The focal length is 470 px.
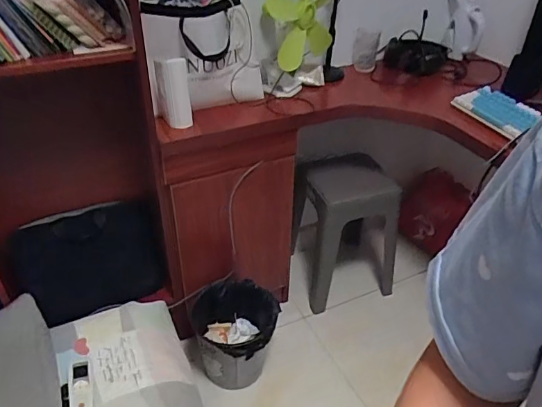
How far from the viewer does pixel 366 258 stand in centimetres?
201.5

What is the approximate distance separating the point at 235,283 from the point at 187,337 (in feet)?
0.79

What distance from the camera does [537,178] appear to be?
25.2 centimetres

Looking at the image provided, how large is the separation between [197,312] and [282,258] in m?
0.35

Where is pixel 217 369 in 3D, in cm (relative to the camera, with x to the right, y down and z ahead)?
(-16.1, 49.9, 142.7)

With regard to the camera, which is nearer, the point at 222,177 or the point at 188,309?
the point at 222,177

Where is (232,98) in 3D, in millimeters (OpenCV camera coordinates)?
(-113, -303, 1373)

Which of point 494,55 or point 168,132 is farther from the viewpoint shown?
point 494,55

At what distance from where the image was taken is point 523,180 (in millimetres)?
266

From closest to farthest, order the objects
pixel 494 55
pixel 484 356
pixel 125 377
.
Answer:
pixel 484 356 < pixel 125 377 < pixel 494 55

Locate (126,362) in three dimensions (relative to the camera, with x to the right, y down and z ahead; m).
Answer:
(-0.373, 0.411, 1.224)

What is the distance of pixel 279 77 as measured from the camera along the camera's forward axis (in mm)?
1395

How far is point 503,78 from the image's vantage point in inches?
58.31

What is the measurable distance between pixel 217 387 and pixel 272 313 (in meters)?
0.28

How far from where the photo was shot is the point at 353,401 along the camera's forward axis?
1.49 meters

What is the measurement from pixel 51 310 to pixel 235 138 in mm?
710

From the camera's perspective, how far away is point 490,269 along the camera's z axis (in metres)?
0.29

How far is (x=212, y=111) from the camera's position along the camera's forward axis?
4.353 feet

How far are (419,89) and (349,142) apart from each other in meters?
0.32

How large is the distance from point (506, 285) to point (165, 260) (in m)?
1.28

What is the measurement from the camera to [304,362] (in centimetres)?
158.0

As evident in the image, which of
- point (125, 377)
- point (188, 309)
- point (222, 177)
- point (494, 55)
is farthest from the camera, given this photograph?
point (494, 55)

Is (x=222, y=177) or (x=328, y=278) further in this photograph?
(x=328, y=278)
